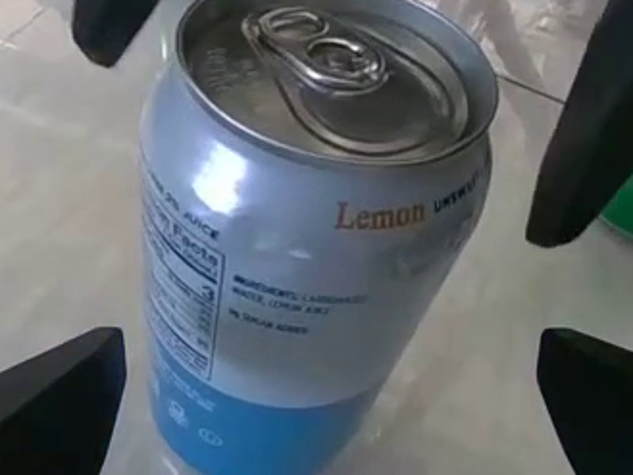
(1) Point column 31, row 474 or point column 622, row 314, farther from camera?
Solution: Point column 622, row 314 is further.
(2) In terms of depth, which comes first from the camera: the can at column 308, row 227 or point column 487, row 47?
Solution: The nearer one is the can at column 308, row 227.
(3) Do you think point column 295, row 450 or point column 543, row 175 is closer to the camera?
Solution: Point column 543, row 175 is the nearer one.
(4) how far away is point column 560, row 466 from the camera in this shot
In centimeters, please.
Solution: Point column 560, row 466 sits about 19.9 cm away.
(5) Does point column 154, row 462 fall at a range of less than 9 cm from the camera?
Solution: no
